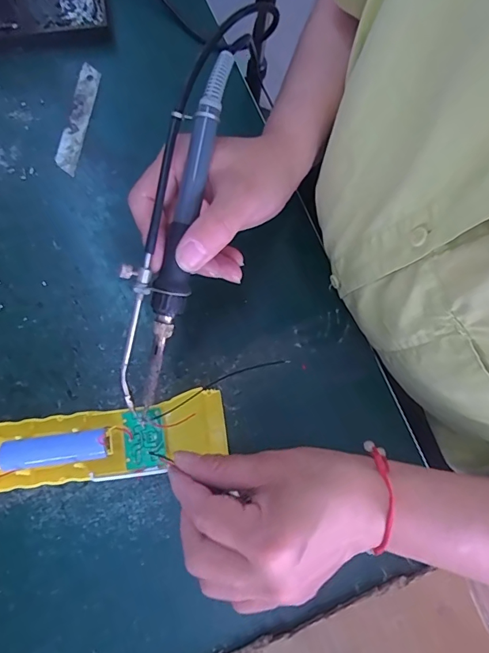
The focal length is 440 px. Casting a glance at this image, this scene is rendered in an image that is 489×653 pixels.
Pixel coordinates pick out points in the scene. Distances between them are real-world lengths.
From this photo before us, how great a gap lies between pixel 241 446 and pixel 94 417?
101 millimetres

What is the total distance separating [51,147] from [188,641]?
1.185 ft

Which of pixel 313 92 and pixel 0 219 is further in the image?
pixel 0 219

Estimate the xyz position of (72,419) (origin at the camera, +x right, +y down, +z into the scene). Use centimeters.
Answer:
(-11.2, 5.9, 28.1)

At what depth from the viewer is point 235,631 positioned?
286 mm

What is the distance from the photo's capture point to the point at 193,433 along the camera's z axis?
0.936 feet

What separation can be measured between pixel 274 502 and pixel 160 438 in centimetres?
8.9

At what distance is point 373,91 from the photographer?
0.234 m

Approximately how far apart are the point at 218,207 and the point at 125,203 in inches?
4.98

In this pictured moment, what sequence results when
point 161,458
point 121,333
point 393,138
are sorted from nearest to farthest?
point 393,138, point 161,458, point 121,333

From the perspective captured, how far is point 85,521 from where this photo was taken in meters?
0.288

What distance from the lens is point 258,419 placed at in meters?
0.314

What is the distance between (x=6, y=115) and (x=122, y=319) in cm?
19.5

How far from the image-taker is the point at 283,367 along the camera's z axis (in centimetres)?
32.2

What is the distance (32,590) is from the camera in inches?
10.92

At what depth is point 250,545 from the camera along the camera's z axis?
0.211 meters

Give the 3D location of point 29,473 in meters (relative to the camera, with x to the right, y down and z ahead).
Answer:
(-0.136, 0.091, 0.271)

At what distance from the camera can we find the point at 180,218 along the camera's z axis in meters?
0.240

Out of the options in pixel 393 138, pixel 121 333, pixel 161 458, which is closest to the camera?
pixel 393 138

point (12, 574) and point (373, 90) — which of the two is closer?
point (373, 90)

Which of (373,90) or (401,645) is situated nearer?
(373,90)

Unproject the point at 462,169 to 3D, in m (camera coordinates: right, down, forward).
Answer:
(0.101, -0.074, 0.208)

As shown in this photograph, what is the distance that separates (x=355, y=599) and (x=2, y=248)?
0.339m
